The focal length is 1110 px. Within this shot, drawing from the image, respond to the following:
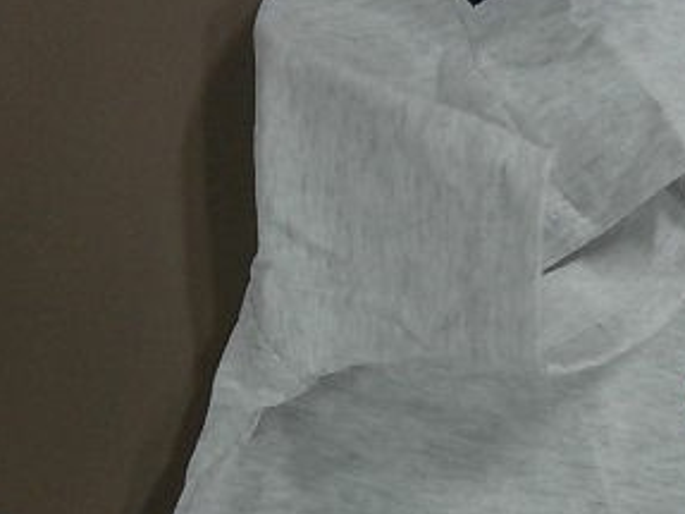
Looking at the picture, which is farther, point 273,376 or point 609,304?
point 609,304

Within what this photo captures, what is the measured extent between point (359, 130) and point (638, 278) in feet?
0.360

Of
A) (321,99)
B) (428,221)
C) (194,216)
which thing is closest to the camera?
(428,221)

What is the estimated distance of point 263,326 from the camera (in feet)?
1.001

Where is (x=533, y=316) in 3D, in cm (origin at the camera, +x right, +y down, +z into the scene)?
(4.6, 1.5, 26.8)

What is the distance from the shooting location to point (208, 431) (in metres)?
0.297

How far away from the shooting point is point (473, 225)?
0.278 metres

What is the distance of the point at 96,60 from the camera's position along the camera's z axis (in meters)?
0.346

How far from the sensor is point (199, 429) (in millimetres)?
310

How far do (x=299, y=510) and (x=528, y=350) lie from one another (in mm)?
82

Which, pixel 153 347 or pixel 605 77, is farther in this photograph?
pixel 605 77

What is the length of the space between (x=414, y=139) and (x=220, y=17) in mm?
101

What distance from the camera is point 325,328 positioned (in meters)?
0.306

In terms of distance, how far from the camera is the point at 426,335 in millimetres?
288

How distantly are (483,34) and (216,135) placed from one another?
0.308 ft

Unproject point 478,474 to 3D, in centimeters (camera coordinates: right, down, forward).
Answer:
(4.0, 6.4, 32.1)

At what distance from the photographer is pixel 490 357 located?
10.77 inches

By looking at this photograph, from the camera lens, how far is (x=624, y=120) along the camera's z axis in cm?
34.2

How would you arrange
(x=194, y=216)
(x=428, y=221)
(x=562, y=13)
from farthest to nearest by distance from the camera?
(x=562, y=13) > (x=194, y=216) > (x=428, y=221)

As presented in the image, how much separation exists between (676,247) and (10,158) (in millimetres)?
211

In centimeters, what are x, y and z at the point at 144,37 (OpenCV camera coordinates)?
(-6.0, -6.7, 35.3)

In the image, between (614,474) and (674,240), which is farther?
(674,240)
